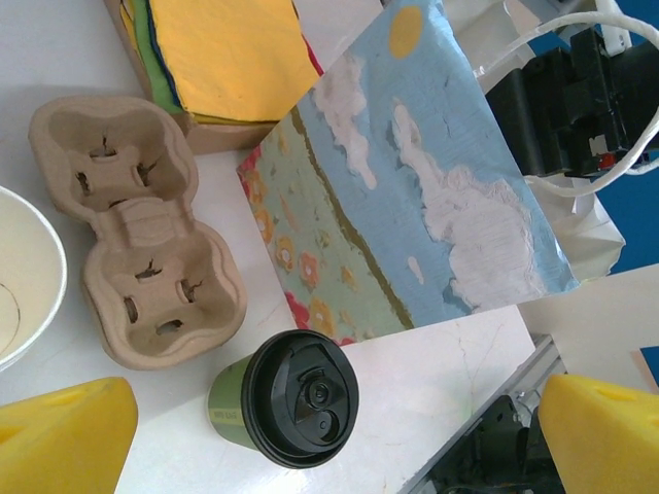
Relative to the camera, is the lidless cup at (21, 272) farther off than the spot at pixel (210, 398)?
no
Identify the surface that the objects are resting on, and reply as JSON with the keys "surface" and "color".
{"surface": "table", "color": "white"}
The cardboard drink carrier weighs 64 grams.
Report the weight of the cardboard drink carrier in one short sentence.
The cardboard drink carrier weighs 64 grams.
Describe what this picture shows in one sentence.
A robot gripper with yellow fingers hovers over a white table holding a green cup with a black lid, a cardboard drink carrier, a white container, a box of folded colorful napkins or cloths, and a bag painted with clouds and flowers.
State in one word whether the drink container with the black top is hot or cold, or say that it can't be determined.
Unknown
